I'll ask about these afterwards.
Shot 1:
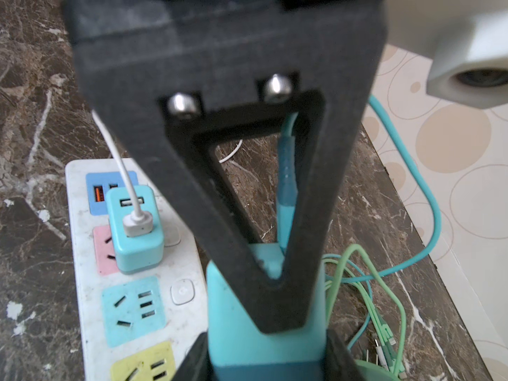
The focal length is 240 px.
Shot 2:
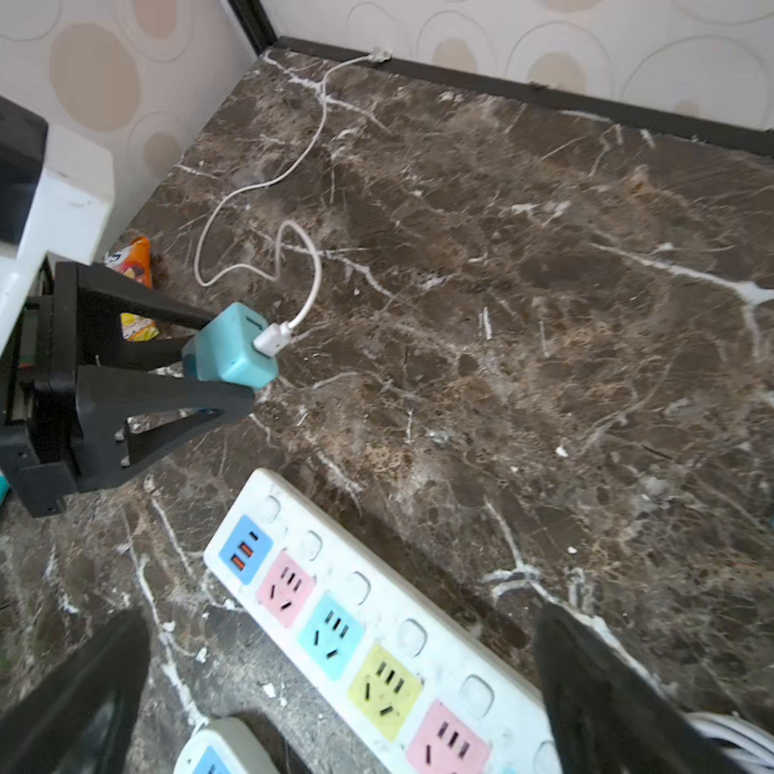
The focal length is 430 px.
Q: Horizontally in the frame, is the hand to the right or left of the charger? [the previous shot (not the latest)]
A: right
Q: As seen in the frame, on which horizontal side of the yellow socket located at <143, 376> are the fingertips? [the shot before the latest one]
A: right
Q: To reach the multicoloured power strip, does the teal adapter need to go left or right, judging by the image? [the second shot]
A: right
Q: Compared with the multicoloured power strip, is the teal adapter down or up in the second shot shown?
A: up
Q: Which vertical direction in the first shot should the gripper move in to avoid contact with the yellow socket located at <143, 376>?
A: up
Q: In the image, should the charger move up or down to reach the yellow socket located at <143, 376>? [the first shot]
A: down
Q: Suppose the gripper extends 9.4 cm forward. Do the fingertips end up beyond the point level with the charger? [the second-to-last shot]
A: yes
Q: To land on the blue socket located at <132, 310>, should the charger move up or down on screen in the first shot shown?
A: down
